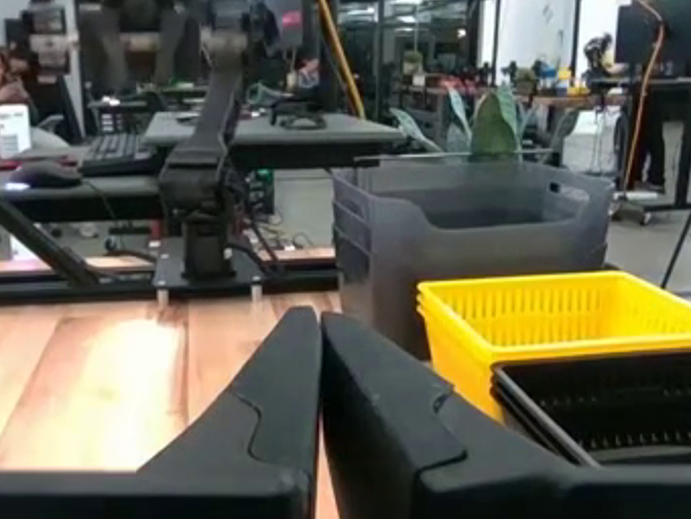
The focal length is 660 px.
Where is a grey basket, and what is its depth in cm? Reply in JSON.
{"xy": [395, 224], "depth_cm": 54.4}
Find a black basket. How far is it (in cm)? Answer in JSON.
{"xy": [606, 408], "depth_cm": 35.1}
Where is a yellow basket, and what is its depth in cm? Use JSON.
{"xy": [588, 314], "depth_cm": 48.5}
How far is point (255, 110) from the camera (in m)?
1.504
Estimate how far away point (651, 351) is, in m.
0.358
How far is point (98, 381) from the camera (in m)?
0.564
